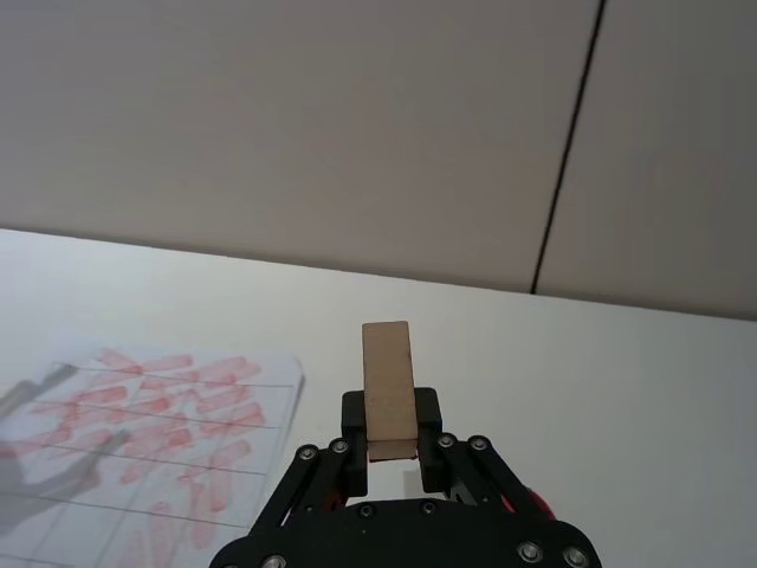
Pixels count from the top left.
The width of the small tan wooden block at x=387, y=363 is 1.7 cm.
